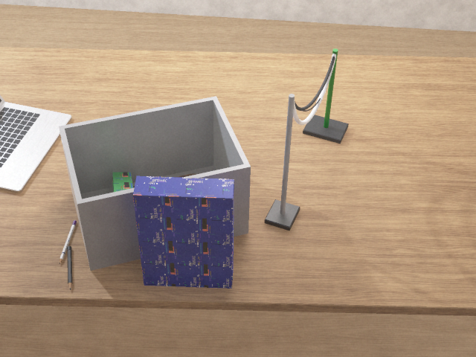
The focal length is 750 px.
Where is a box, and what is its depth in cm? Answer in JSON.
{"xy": [185, 230], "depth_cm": 154.8}
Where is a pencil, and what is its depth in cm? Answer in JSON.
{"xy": [68, 241], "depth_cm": 176.2}
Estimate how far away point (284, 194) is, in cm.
177.3
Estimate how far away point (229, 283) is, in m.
1.666
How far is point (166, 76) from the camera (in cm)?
223.9
